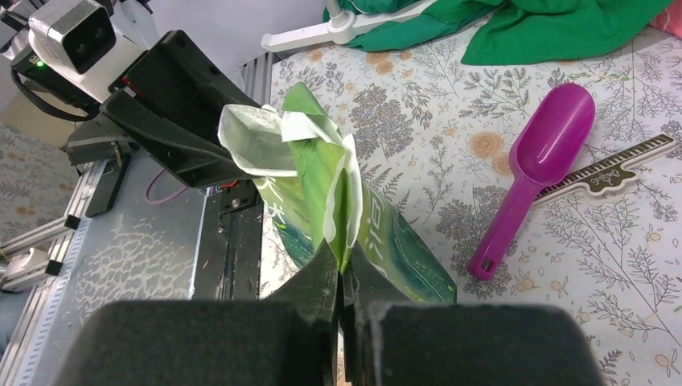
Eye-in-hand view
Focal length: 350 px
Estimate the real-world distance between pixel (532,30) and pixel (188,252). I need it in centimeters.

About 61.9 cm.

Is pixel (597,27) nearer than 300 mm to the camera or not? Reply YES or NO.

NO.

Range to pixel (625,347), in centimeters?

About 29.0 cm.

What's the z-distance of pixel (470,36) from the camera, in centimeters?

About 53.6 cm.

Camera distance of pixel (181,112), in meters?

About 0.301 m.

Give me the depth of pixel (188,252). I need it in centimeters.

About 57.0 cm.

